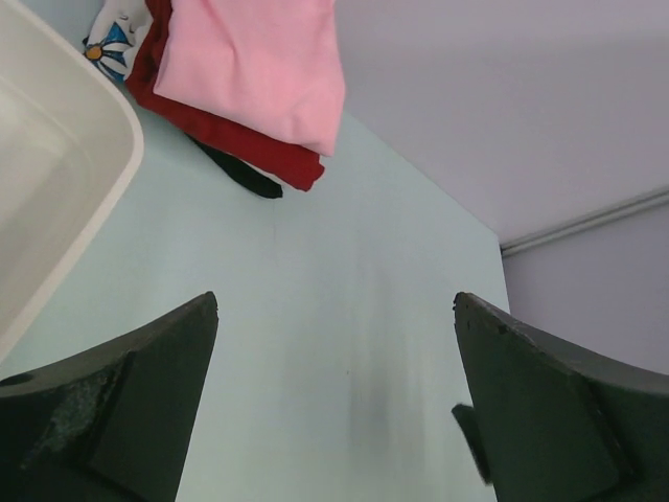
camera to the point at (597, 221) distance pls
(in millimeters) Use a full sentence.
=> The point at (597, 221) sits 933 mm from the camera.
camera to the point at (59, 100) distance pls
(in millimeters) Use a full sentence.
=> The point at (59, 100) sits 334 mm from the camera.
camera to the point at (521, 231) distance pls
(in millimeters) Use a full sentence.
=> The point at (521, 231) sits 1030 mm from the camera.
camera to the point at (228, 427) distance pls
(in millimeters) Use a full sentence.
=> The point at (228, 427) sits 381 mm from the camera.
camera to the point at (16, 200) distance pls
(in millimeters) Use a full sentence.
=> The point at (16, 200) sits 313 mm from the camera.
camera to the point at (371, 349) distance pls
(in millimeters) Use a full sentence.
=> The point at (371, 349) sits 557 mm from the camera.
